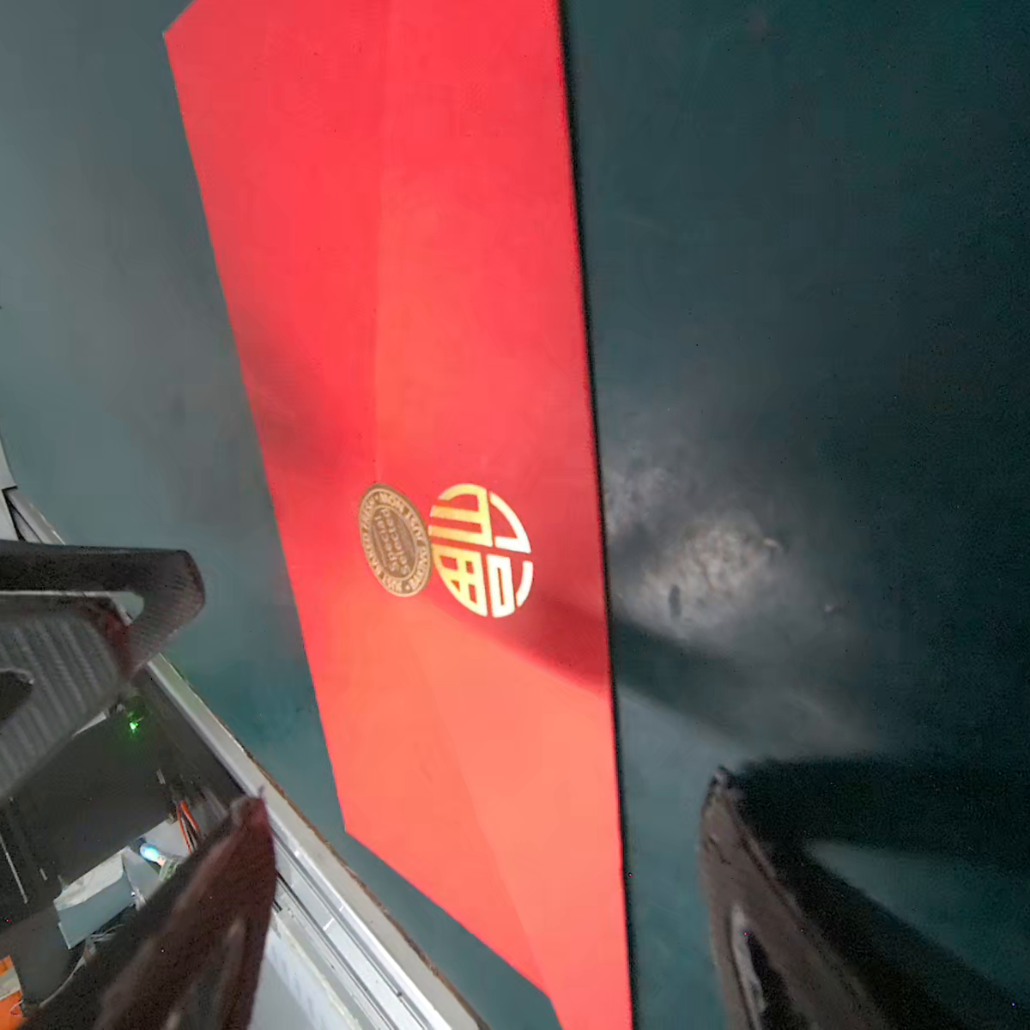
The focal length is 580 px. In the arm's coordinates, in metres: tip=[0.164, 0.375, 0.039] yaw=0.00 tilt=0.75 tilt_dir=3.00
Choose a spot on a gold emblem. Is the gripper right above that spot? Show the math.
Gold emblem: pixel (481, 549)
Going straight down, the gripper lands at: (569, 747)
Gap right in the image ≈ -0.022 m
Gap up in the image ≈ 0.033 m
Image right, in the arm's axes = (cos(yaw), sin(yaw)) = (cos(0.00), sin(0.00)) = (1.000, 0.000)
Image up, in the arm's axes = (-sin(yaw), cos(yaw)) = (0.000, 1.000)
Move = gap right * image right + gap up * image up = -0.022 * (1.000, 0.000) + 0.033 * (0.000, 1.000) = (-0.022, 0.033) m
Target = tip + move = (0.164, 0.375) + (-0.022, 0.033) = (0.142, 0.408) m
Distance to move = sqrt((-0.022)^2 + 0.033^2) = 0.040 m
Lined up (within 0.02 m)? 0.040 >= 0.02, so no
